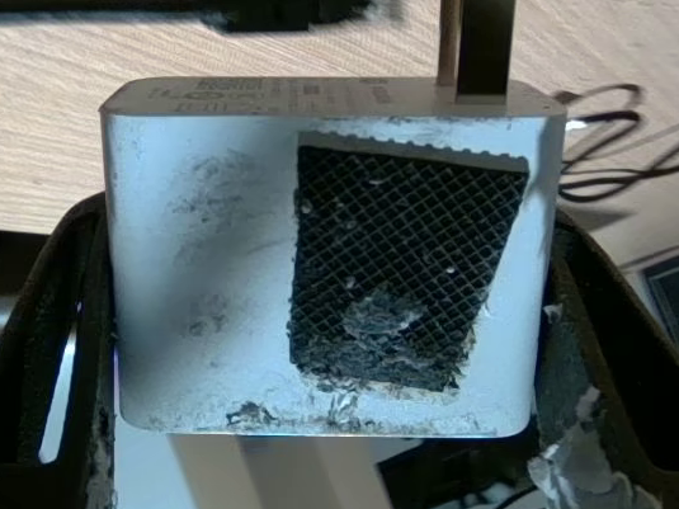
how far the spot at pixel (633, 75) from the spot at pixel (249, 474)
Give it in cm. I get 26.6 cm.
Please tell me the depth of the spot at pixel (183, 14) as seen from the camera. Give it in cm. 17.6 cm from the camera.
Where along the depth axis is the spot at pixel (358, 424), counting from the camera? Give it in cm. Estimated at 12.3 cm.
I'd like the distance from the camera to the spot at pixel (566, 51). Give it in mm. Depth: 272 mm.
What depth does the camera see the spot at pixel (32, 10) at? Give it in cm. 16.0 cm.
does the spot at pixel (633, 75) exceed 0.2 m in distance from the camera yes
